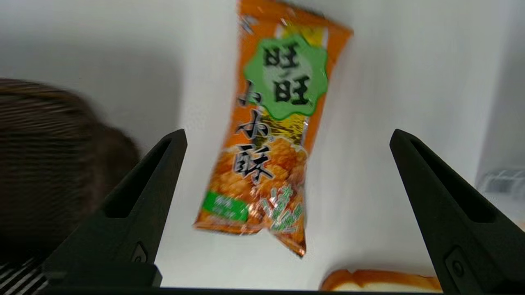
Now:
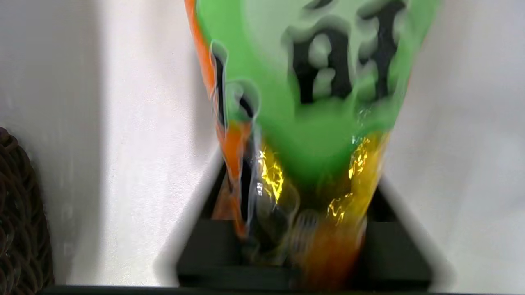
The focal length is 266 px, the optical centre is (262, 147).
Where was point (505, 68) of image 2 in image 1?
[423, 104]
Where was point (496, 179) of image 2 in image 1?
hidden
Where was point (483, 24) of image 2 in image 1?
[401, 79]
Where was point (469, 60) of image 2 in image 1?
[397, 100]
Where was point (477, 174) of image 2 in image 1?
hidden
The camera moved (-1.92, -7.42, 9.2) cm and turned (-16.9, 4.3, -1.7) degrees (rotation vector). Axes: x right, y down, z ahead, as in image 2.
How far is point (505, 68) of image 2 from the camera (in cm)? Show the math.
Match in image 1: (423, 104)
Lens distortion: small
With the camera's turn undone = (423, 104) rotated by (16.9, -4.3, 1.7) degrees = (413, 26)
Shift in x = 413 - 505 = -92 px
Pixels from centre = 413 - 262 = 151 px
Depth = (focal length * move right - pixels from centre * move ahead) / shift = (266 * (-1.92) - 151 * 9.2) / (-92) = (-510.72 - 1389.2) / (-92) = -1899.92 / (-92) = 20.7 cm
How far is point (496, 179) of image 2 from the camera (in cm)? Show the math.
Match in image 1: hidden, so can't triangulate
Depth by eye ~ 22.4 cm
